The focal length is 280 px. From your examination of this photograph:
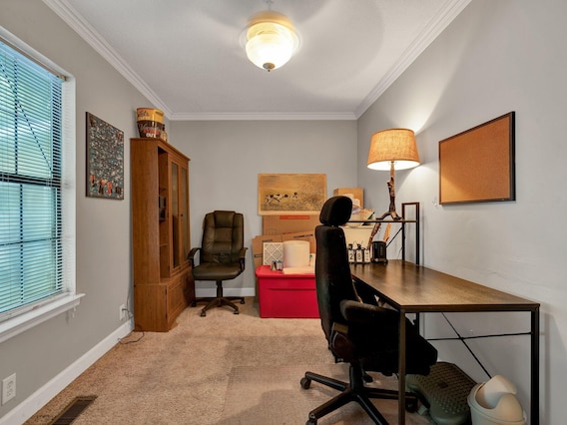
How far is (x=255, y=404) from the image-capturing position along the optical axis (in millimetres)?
1787

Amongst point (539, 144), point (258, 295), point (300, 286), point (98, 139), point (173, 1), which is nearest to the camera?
point (539, 144)

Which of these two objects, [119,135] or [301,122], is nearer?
[119,135]

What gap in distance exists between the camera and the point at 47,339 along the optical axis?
5.86 ft

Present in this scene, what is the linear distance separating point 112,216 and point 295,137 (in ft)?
8.60

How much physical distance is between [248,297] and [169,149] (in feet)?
7.42

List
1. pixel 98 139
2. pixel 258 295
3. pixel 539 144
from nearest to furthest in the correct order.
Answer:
pixel 539 144 → pixel 98 139 → pixel 258 295

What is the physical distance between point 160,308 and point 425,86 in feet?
10.5

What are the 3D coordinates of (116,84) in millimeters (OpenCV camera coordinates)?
(-1594, -1221, 2637)

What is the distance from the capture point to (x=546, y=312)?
1374 mm

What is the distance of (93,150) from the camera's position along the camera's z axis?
2273mm

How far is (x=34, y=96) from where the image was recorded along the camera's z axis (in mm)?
1749

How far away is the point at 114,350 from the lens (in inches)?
96.7

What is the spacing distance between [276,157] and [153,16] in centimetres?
234

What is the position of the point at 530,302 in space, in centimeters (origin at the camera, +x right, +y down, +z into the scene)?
(114, 42, 136)

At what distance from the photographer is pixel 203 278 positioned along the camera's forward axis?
10.8 ft

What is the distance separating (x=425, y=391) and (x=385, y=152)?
63.7 inches

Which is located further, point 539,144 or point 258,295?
point 258,295

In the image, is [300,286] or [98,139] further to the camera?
[300,286]

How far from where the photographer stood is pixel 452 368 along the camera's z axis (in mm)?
1959

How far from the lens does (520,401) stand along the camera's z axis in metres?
1.56

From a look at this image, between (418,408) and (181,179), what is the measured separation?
3292mm

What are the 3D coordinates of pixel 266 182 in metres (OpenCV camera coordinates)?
(-0.26, -0.44, 4.09)
